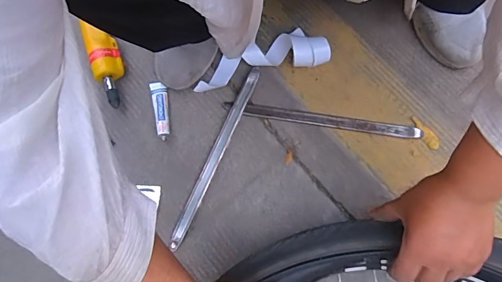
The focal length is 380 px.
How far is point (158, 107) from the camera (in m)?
0.568
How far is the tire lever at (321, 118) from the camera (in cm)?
55.6
